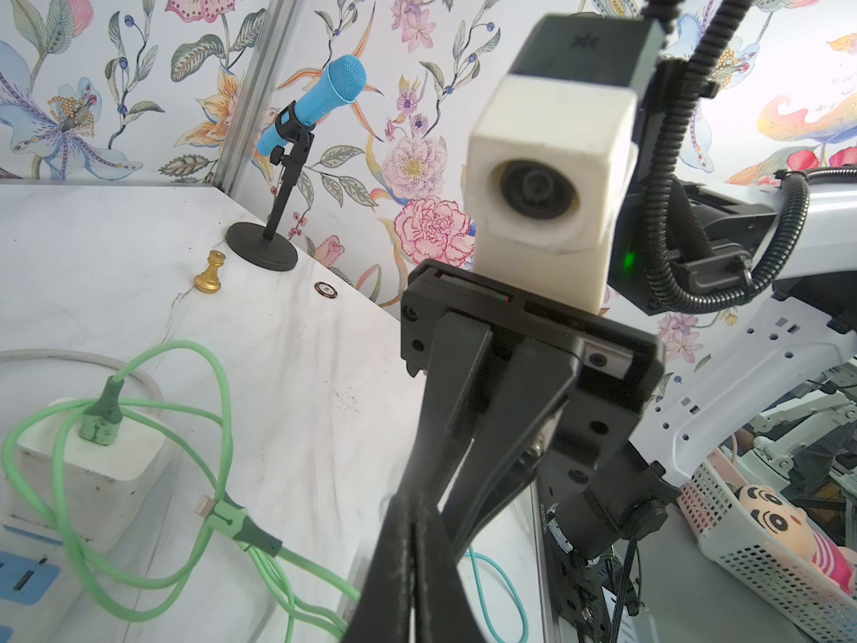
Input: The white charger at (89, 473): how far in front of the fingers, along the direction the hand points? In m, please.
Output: 0.055 metres.
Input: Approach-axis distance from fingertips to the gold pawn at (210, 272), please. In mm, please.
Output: 346 millimetres.
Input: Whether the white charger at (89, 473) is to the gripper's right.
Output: No.
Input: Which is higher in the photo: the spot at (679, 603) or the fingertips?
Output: The fingertips.
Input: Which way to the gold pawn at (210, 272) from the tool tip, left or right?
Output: Left.
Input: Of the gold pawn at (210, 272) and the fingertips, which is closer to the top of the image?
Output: The gold pawn at (210, 272).
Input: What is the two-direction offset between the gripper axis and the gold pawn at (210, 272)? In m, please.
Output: Left by 0.246 metres, down by 0.067 metres.
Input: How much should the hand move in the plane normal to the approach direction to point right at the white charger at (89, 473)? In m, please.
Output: Left by 0.150 metres, down by 0.048 metres.
